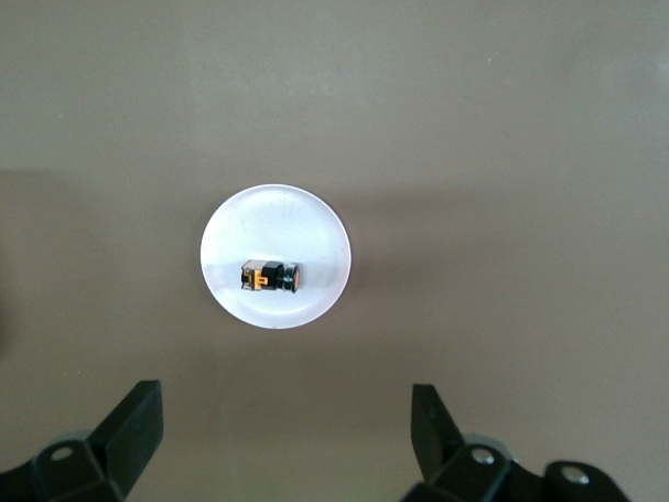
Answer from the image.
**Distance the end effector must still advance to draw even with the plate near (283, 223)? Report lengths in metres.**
0.375 metres.

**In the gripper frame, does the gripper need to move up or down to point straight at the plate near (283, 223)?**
Up.

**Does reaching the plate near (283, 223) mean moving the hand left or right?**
Left.

